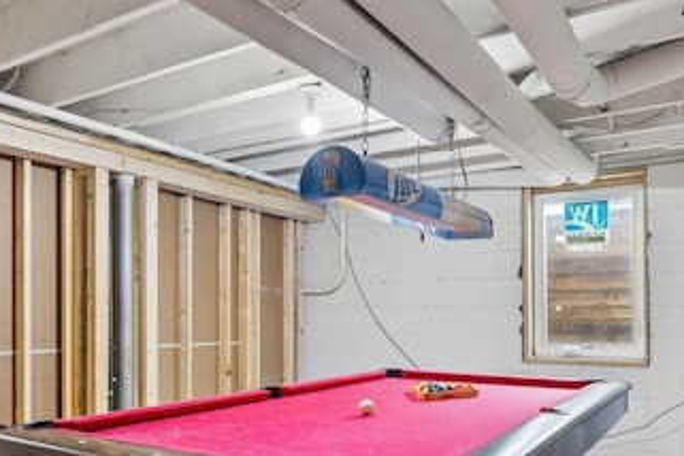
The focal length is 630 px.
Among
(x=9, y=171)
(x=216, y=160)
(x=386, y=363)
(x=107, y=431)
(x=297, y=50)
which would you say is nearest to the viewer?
(x=107, y=431)

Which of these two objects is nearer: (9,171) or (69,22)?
(69,22)

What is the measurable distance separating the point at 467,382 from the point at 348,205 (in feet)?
5.53

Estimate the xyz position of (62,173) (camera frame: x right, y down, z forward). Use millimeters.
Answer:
(-1781, -329, 4041)

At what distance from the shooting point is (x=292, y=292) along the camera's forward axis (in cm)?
594

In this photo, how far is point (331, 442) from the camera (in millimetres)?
1874

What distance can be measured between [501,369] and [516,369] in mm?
117

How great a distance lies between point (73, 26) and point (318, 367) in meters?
3.97

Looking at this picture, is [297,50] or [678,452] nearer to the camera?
[297,50]

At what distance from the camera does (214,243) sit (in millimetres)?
5213

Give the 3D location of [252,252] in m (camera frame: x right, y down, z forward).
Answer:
(-0.78, 0.23, 5.48)

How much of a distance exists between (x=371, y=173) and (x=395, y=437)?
35.6 inches

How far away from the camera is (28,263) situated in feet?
12.1

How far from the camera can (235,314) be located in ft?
17.7

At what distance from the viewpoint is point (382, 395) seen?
10.1 ft

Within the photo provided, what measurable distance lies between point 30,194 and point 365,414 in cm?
259

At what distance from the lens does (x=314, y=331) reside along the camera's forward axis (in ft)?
19.4

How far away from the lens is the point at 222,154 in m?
4.76

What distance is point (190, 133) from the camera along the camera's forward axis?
4218 mm

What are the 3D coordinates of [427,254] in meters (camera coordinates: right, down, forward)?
(0.72, 0.25, 5.44)

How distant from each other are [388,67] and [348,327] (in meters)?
3.71

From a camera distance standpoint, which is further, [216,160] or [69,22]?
[216,160]

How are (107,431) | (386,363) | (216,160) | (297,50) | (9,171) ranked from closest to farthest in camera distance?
(107,431) < (297,50) < (9,171) < (216,160) < (386,363)
